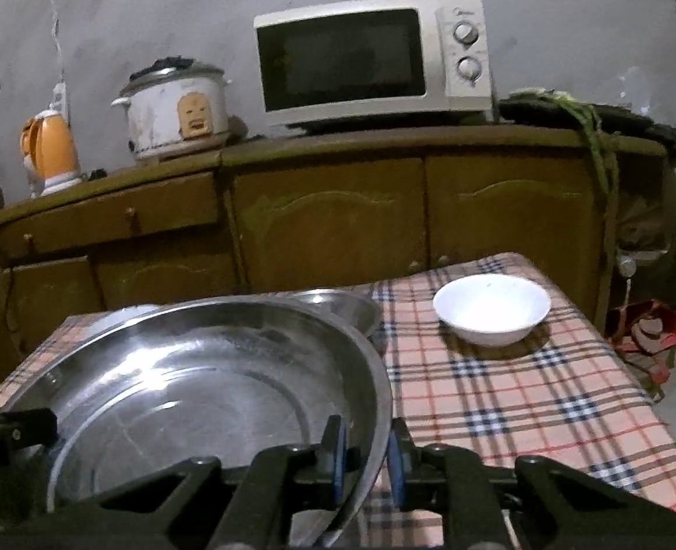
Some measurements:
What depth does the camera see the point at 173,52 at? No need to be exact.
118 cm
camera to the point at 633,64 distance pls
No need to be exact.
101 cm
I want to know how far the point at 66,162 is from the point at 173,52. No need to be exact.
48 cm
How far into the scene is the point at 312,180, counting from the camera? No need to be exact.
80 cm
Which one is closer to the lens, the point at 151,22 or the point at 645,331, in this image?
The point at 645,331
Is the distance from the camera to the point at 66,162 smaller than the distance from the camera to the point at 488,203? Write 1 for yes and 0 for no.
0
